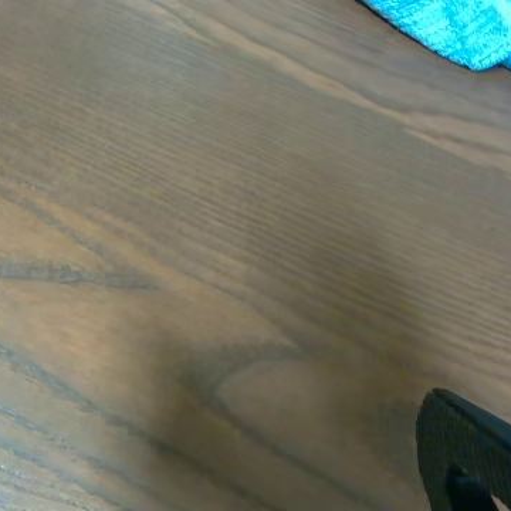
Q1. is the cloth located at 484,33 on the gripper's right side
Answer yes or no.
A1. Yes.

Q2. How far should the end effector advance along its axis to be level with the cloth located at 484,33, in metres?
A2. ~0.31 metres.

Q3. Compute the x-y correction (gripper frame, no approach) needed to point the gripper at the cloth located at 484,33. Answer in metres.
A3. Right: 0.22 metres / up: 0.08 metres.

